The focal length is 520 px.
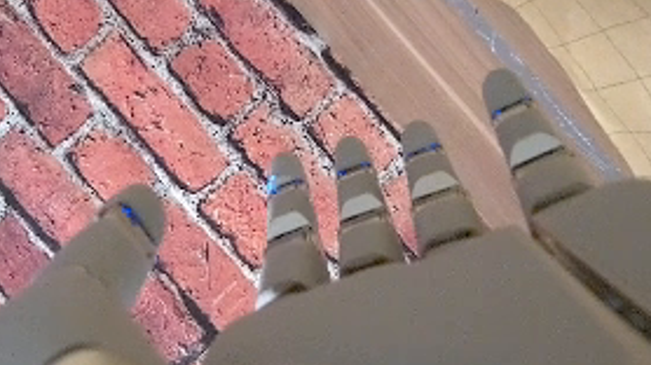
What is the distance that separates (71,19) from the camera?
518mm

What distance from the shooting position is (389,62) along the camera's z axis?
1.494 ft

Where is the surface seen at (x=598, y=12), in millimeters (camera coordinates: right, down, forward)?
(110, -64, 219)

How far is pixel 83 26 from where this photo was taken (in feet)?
1.705

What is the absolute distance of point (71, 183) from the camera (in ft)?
1.726

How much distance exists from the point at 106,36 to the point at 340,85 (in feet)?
0.833

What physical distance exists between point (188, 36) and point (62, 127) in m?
0.159

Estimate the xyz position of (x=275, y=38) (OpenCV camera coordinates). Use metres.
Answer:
(-0.056, -0.144, 0.553)

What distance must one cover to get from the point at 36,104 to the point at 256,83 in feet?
0.756

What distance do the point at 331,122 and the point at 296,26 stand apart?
103mm

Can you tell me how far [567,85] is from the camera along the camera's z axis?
0.279m

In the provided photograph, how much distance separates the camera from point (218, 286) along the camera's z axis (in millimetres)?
555

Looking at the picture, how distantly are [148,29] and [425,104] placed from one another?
0.295 metres

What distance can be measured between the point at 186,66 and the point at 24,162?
190 millimetres

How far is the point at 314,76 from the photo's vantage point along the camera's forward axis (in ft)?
1.841

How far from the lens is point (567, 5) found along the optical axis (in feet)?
0.751

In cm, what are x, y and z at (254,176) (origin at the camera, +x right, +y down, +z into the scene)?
(-7.9, -0.7, 55.6)

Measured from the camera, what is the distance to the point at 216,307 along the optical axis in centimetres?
55.6
